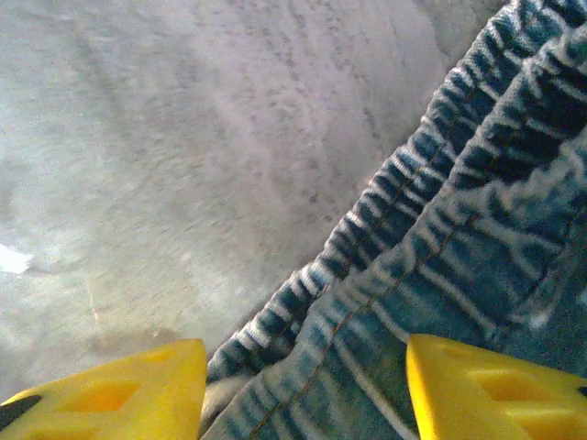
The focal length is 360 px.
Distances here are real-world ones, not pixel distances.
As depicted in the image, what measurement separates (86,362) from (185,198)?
0.053m

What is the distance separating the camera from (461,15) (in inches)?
4.17

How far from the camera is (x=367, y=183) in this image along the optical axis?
0.112 meters

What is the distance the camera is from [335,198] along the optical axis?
10.9 centimetres

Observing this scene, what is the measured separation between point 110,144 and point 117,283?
36 mm

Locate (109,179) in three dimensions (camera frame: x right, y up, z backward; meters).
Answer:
(-0.045, 0.010, -0.086)

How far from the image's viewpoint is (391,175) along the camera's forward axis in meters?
0.107

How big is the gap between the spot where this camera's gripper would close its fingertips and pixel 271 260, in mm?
29

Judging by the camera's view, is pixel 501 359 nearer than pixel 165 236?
Yes

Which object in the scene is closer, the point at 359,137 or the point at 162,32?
the point at 162,32

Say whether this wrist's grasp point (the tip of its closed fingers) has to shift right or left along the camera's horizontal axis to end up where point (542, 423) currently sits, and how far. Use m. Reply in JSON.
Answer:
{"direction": "right", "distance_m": 0.038}

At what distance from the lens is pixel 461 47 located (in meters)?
0.109

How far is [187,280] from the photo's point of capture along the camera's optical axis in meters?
0.100

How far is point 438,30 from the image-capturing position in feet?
0.344

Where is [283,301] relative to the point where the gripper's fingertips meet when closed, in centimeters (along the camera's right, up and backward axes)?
(-0.5, 1.1, -1.4)

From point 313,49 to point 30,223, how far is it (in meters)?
0.081

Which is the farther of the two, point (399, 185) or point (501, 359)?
point (399, 185)

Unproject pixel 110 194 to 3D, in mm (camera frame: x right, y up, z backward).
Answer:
(-46, 6, -87)

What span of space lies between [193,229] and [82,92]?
0.041 metres

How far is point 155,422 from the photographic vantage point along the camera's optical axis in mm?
65

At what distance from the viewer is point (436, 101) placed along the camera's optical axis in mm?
108

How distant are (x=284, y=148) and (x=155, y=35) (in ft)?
0.133

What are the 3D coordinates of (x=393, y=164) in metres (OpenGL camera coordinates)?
(0.029, 0.017, -0.108)
